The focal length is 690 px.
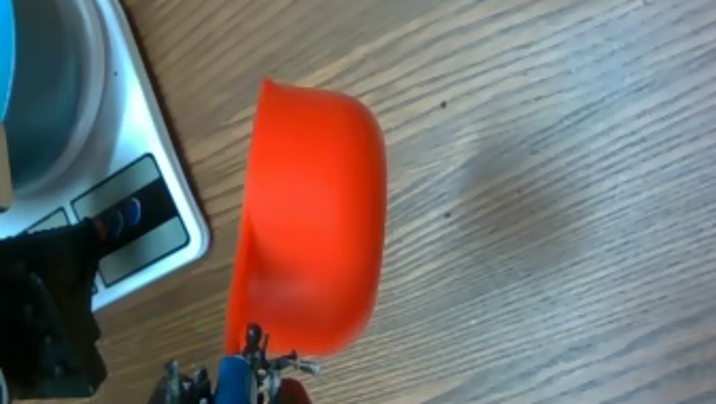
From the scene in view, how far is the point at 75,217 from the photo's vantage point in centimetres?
38.8

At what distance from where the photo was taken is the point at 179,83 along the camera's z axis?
15.17 inches

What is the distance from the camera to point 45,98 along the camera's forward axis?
32.6cm

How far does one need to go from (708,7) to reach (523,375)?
0.550 ft

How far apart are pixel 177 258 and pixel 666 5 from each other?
258 millimetres

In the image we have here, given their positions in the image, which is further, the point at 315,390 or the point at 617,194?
the point at 315,390

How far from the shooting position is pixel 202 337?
14.90 inches

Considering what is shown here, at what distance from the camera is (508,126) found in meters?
0.318

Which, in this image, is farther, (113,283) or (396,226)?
(113,283)

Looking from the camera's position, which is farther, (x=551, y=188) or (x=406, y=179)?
(x=406, y=179)

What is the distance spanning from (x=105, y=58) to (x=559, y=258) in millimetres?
255

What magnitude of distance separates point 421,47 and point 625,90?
0.294ft

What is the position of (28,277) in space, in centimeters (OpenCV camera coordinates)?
(-13.6, 3.2, 27.0)

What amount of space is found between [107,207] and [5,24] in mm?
130

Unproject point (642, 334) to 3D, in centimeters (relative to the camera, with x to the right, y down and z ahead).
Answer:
(11.2, 5.3, 29.9)

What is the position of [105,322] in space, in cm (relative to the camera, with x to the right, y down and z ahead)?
(-15.3, 7.3, 40.5)

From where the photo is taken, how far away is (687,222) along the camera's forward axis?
29.4cm

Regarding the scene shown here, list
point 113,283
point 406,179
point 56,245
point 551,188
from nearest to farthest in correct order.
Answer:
point 56,245
point 551,188
point 406,179
point 113,283

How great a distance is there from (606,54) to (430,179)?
0.091m

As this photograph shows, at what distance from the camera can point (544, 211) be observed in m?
0.313

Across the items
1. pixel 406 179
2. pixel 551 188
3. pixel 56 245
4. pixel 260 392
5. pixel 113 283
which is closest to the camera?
pixel 260 392

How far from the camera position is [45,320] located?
0.906 feet

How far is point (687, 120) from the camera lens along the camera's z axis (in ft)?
0.963
